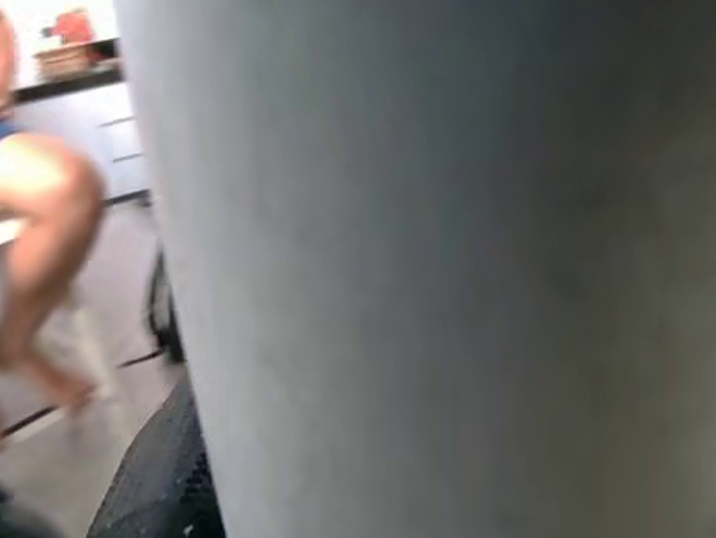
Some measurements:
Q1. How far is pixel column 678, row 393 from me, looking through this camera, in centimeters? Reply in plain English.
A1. Pixel column 678, row 393 sits 5.6 centimeters from the camera.

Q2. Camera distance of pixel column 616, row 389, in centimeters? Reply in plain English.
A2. The distance from the camera to pixel column 616, row 389 is 5.4 centimeters.

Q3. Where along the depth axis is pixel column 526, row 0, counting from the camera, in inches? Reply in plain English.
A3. The estimated depth of pixel column 526, row 0 from the camera is 1.7 inches.

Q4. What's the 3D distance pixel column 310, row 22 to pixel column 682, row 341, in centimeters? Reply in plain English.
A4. Taking depth into account, pixel column 310, row 22 and pixel column 682, row 341 are 4.1 centimeters apart.

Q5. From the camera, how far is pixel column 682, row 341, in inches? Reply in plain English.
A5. Looking through the camera, pixel column 682, row 341 is about 2.1 inches away.

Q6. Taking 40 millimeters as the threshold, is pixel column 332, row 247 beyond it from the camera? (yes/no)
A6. Yes

